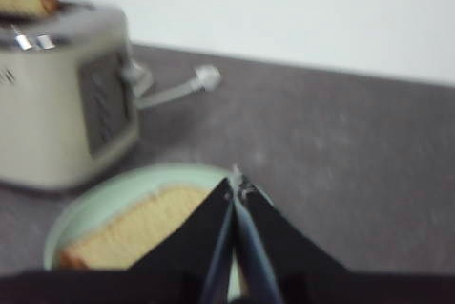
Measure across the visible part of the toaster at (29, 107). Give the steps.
Physical size ≈ 16.8 cm
Edges: (28, 186), (32, 18)
Size in pixels = √((32 - 28)² + (186 - 18)²) = 168 px
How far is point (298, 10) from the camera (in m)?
0.762
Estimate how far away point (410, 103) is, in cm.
66.3
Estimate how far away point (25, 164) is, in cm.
42.8
